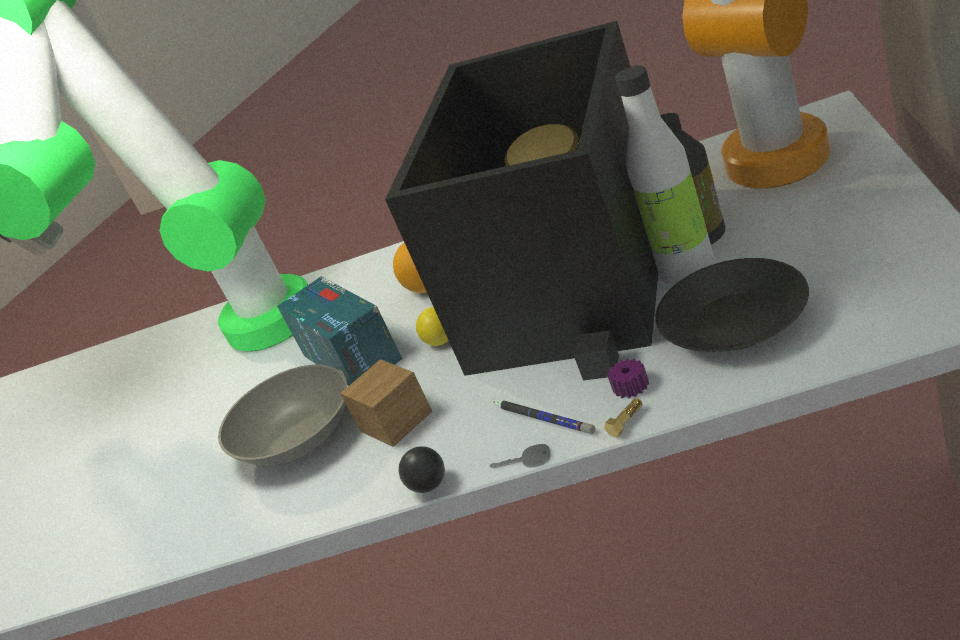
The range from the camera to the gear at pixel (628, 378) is 1032 mm.
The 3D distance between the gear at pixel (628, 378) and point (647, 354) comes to 61 mm.
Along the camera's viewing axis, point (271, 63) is 4591 mm out.
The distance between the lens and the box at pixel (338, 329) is 1174 mm.
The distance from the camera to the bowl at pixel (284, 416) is 1206 mm.
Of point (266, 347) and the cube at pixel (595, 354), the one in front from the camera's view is the cube at pixel (595, 354).
